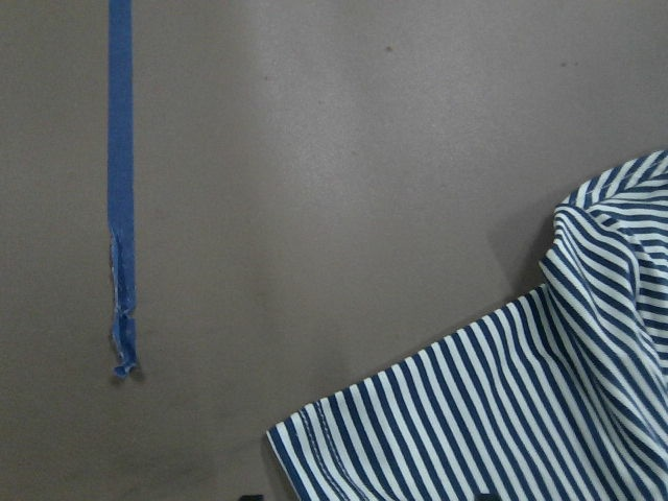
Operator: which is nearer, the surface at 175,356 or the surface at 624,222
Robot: surface at 175,356
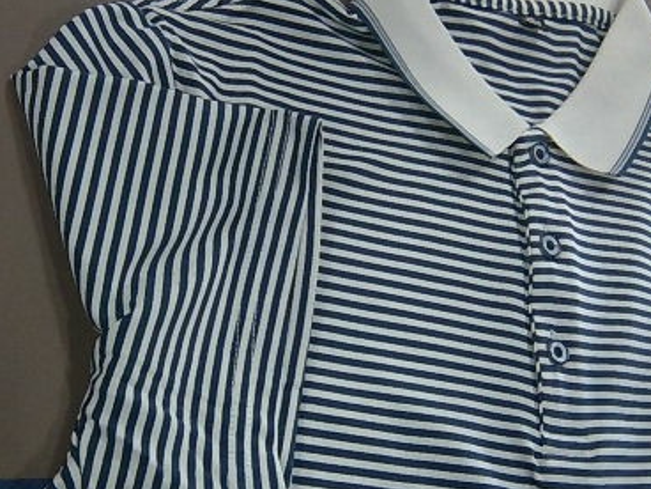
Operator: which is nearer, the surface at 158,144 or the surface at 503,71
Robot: surface at 158,144
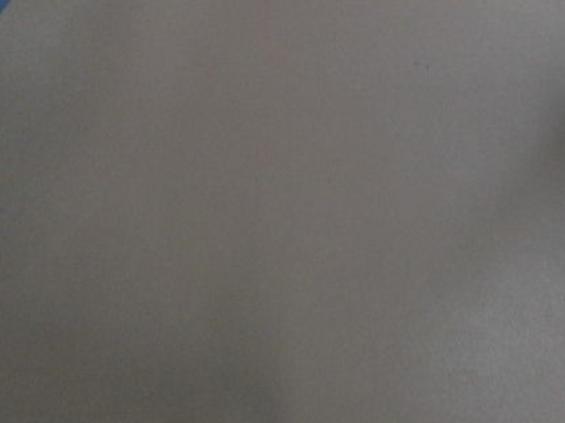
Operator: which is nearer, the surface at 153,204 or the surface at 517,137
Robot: surface at 153,204
